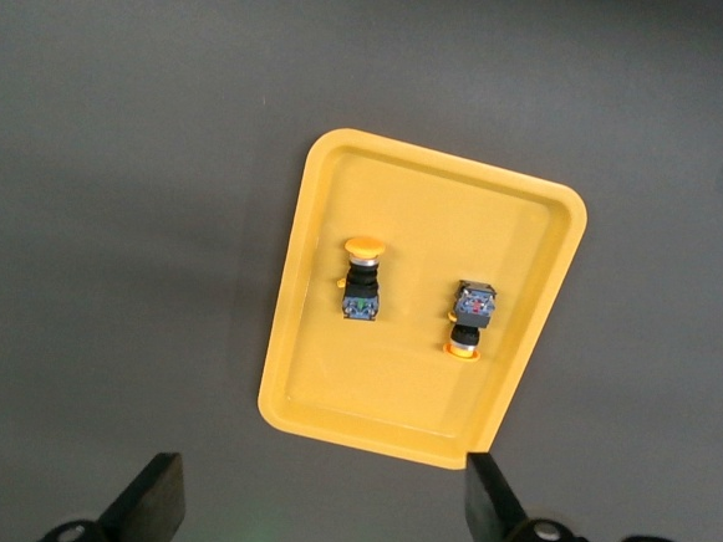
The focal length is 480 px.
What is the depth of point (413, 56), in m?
0.427
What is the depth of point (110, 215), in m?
0.496
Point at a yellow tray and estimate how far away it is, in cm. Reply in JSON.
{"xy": [375, 385], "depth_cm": 55.0}
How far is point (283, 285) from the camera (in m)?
0.484
